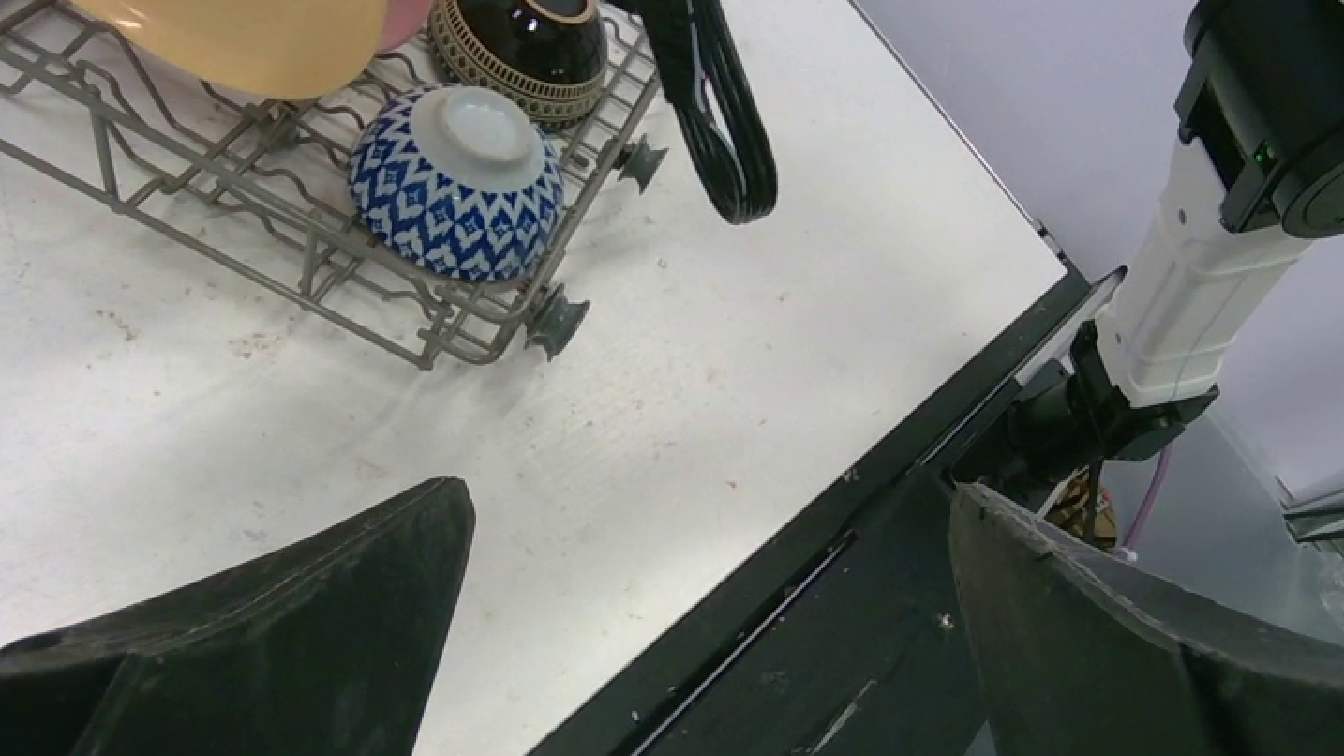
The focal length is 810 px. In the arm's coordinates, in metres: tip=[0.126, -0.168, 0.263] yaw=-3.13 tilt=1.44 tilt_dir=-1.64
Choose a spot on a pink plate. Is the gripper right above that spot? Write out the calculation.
Pink plate: pixel (411, 10)
Going straight down, the gripper lands at: (420, 708)
Error right in the image ≈ -0.083 m
Error up in the image ≈ 0.311 m
Image right, in the arm's axes = (cos(yaw), sin(yaw)) = (cos(-3.13), sin(-3.13)) = (-1.000, -0.012)
Image up, in the arm's axes = (-sin(yaw), cos(yaw)) = (0.012, -1.000)
Move = error right × image right + error up × image up = -0.083 × (-1.000, -0.012) + 0.311 × (0.012, -1.000) = (0.087, -0.310) m
Goal = tip + move = (0.126, -0.168) + (0.087, -0.310) = (0.213, -0.478) m
Length of the move = √(0.087² + (-0.310)²) = 0.322 m
Lined up (within 0.02 m)? 0.322 ≥ 0.02, so no
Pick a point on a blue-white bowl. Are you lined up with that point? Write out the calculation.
Blue-white bowl: pixel (456, 182)
Going straight down, the gripper lands at: (420, 708)
Error right in the image ≈ -0.041 m, ignoring height (the point only appears right of the landing spot because of the viewpoint)
Error up in the image ≈ 0.236 m
Image right, in the arm's axes = (cos(yaw), sin(yaw)) = (cos(-3.13), sin(-3.13)) = (-1.000, -0.012)
Image up, in the arm's axes = (-sin(yaw), cos(yaw)) = (0.012, -1.000)
Move = error right × image right + error up × image up = -0.041 × (-1.000, -0.012) + 0.236 × (0.012, -1.000) = (0.044, -0.236) m
Goal = tip + move = (0.126, -0.168) + (0.044, -0.236) = (0.170, -0.404) m
Length of the move = √(0.044² + (-0.236)²) = 0.240 m
Lined up (within 0.02 m)? 0.240 ≥ 0.02, so no
